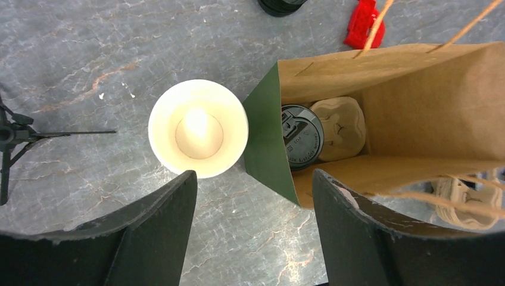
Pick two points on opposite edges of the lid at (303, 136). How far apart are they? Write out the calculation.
True span ≈ 8.0 cm
Edge pixels: (299, 105), (307, 166)
Span in pixels = √((307 - 299)² + (166 - 105)²) = 62 px
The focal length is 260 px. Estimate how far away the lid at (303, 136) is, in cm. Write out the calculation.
Distance = focal length · true span / span in pixels = 260 · 8.0 / 62 = 33.5 cm
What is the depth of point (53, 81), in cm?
40.2
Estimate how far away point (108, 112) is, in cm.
41.5
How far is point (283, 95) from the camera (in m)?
0.332
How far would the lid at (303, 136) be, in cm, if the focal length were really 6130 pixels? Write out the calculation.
Distance = focal length · true span / span in pixels = 6130 · 8.0 / 62 = 791.0 cm
